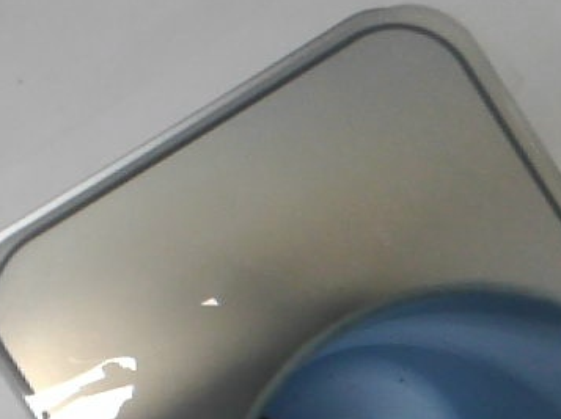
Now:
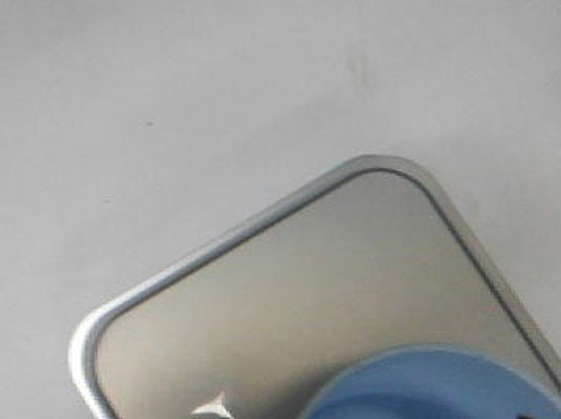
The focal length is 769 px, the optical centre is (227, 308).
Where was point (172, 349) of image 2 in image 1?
[101, 284]
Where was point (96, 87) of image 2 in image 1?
out of view
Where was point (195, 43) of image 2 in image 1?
out of view
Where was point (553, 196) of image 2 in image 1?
out of view
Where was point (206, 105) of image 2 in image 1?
out of view
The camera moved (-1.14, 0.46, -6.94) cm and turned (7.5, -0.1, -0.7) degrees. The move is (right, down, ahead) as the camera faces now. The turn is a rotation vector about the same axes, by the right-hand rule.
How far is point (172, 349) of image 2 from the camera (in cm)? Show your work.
In image 1: (101, 284)
Lens distortion: small
Corrected for the turn = (101, 284) rotated by (-7.5, 0.1, 0.7) degrees = (102, 383)
Disparity in x = 102 - 172 = -70 px
Pixels from centre = 102 - 227 = -125 px
Depth = (focal length * move right - pixels from centre * move ahead) / disparity = (769 * (-1.14) - (-125) * (-6.94)) / (-70) = (-876.66 - 867.5) / (-70) = -1744.16 / (-70) = 24.9 cm
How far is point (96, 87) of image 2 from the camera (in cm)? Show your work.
In image 1: out of view, so can't triangulate
Estimated depth ~ 29.9 cm
